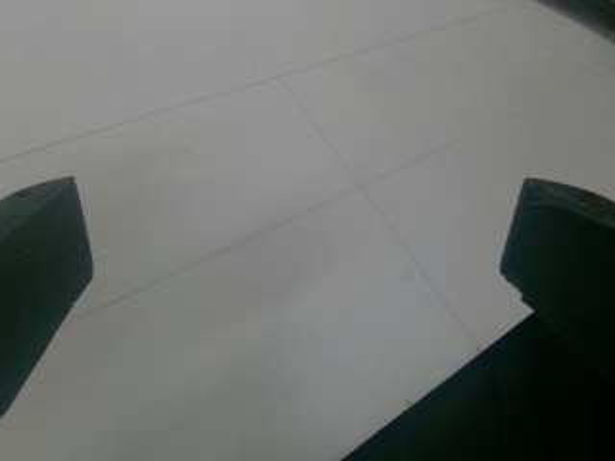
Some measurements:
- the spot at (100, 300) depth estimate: 0.18 m
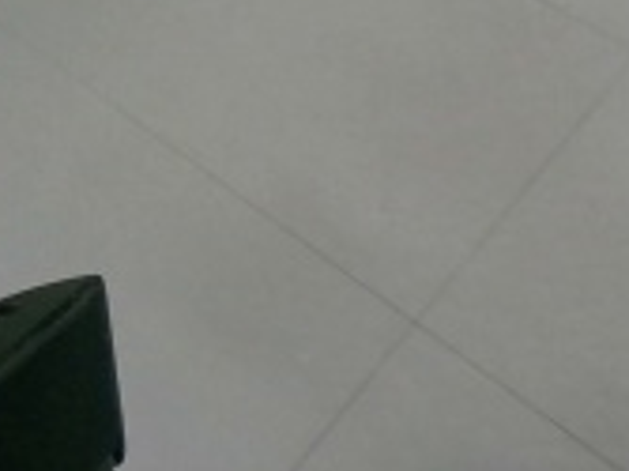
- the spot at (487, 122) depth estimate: 0.20 m
